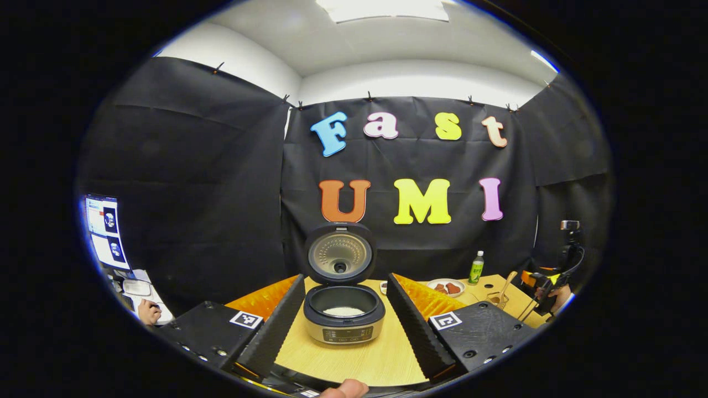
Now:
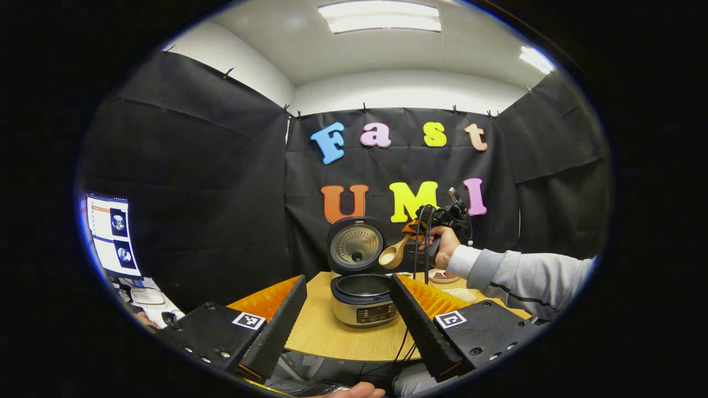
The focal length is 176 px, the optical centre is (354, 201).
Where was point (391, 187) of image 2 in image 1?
[397, 183]
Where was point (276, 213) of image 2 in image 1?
[272, 209]
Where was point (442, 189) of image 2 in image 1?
[455, 188]
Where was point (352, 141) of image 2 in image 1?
[354, 132]
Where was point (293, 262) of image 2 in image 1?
[288, 260]
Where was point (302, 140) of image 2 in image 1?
[302, 131]
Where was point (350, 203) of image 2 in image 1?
[349, 200]
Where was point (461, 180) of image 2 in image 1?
[476, 179]
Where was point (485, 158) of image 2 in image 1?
[504, 156]
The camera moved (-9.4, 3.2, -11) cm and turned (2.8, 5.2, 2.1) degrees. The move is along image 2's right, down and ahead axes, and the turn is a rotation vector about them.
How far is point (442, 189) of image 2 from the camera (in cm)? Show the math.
Same point in image 1: (455, 188)
Lens distortion: too large to triangulate
Depth ≈ 109.1 cm
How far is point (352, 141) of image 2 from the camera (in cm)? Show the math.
Same point in image 1: (354, 132)
Lens distortion: too large to triangulate
Depth ≈ 119.3 cm
